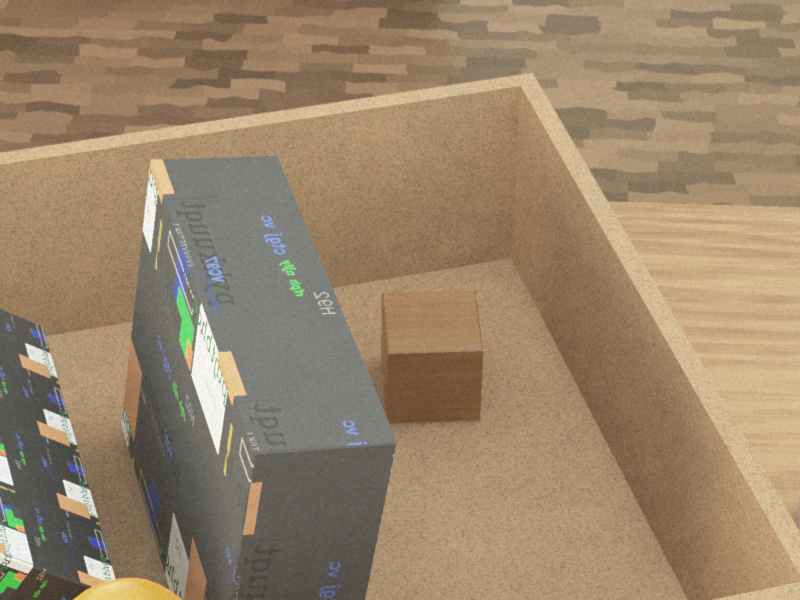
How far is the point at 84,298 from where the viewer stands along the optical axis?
131.1 cm

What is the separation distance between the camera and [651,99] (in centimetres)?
296.8

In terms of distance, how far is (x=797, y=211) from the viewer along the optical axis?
4.664 feet

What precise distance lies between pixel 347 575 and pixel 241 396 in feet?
0.31

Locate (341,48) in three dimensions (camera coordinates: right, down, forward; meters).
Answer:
(-0.073, -0.313, 3.046)

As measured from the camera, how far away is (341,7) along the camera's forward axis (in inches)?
122.80

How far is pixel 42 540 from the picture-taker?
1031 millimetres

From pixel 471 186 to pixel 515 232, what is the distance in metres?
0.04

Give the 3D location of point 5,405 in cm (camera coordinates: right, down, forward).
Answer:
(-17.8, 4.8, 110.3)

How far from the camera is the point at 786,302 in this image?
4.450 ft

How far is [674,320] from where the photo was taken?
1.15m

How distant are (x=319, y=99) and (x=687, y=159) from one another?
450mm

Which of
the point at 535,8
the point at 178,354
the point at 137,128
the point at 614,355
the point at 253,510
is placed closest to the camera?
the point at 253,510

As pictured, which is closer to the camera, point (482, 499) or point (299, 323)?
point (299, 323)

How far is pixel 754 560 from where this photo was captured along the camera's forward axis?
1076 mm

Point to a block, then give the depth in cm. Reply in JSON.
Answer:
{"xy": [431, 356], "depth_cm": 124.2}

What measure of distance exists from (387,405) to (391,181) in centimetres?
13.3

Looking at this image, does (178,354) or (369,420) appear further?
(178,354)
